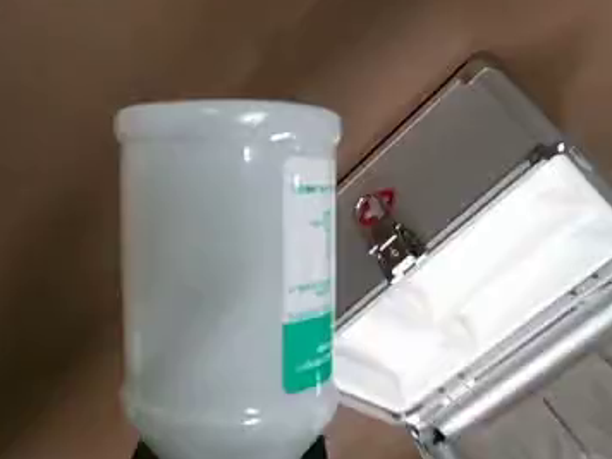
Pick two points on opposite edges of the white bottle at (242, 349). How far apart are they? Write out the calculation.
Real span ≈ 4.0 cm
Endpoints: (126, 349), (330, 349)
Apparent span = 330 - 126 = 204 px
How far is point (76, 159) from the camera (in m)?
0.453
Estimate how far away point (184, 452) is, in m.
0.126
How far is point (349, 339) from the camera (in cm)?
47.1
